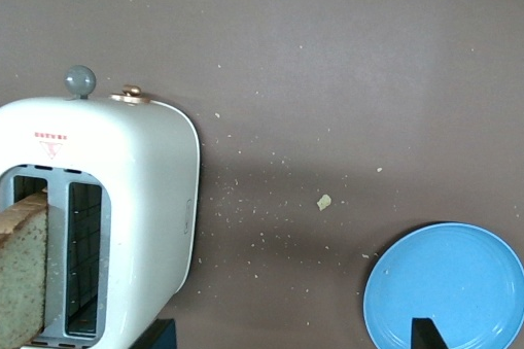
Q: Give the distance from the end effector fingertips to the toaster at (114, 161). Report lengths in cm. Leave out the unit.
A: 21.2
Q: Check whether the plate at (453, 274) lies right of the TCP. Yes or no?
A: yes
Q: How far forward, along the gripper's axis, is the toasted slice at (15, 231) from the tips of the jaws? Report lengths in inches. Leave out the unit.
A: 4.5
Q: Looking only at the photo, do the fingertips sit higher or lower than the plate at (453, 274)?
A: lower
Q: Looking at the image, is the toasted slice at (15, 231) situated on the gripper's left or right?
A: left
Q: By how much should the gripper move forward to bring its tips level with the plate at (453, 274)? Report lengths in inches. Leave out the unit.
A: 12.5
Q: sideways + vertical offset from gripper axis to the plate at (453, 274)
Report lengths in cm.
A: right by 17.3 / down by 8.6
